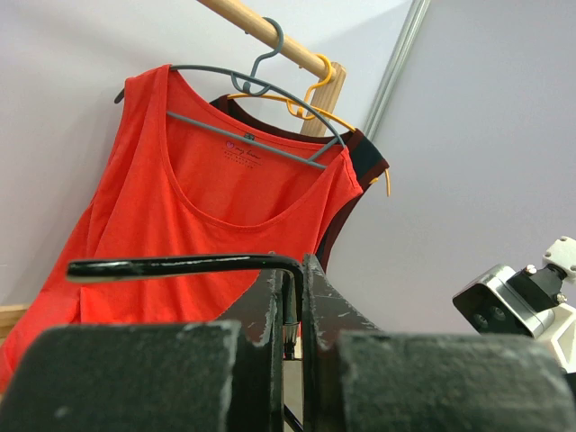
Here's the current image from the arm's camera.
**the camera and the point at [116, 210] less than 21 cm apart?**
No.

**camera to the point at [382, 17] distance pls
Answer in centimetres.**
86 cm.

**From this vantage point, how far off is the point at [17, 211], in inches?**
21 in.

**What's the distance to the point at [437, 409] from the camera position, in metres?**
0.03 m.

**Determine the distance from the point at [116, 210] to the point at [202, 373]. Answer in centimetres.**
55 cm.

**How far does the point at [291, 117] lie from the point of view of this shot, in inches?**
31 in.

